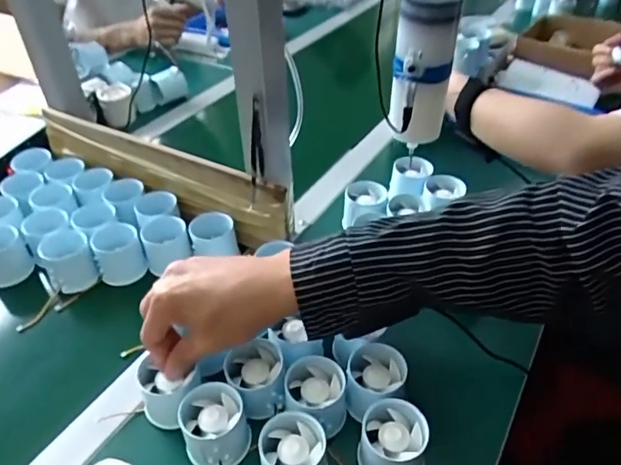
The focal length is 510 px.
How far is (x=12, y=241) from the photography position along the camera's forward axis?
61.3 centimetres

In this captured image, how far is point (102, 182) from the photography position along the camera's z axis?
68.9 centimetres

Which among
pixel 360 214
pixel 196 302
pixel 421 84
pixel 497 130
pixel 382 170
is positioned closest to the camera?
pixel 196 302

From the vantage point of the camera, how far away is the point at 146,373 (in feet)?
1.501

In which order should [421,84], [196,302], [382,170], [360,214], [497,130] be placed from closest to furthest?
[196,302] → [421,84] → [360,214] → [497,130] → [382,170]

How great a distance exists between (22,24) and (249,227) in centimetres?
39.4

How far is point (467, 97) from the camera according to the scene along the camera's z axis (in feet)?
2.182

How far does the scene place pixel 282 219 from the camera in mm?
579

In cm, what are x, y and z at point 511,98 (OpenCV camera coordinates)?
(25.3, -16.9, 64.4)

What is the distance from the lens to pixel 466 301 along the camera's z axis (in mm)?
407

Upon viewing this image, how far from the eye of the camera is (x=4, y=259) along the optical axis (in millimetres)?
605

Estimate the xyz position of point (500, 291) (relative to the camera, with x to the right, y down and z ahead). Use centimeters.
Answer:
(14.9, 4.6, 40.0)

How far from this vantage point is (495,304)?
0.407 metres

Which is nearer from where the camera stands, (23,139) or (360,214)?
(360,214)

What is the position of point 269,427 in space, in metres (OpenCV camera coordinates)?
(-0.033, 0.155, 0.408)

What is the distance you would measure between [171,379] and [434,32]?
0.387 meters

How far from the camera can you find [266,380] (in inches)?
17.83

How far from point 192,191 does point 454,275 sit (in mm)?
361

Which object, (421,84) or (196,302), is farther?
(421,84)

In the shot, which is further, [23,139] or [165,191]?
[23,139]

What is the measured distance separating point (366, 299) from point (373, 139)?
0.475 m

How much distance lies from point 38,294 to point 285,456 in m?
0.439

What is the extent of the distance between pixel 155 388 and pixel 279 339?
0.378ft
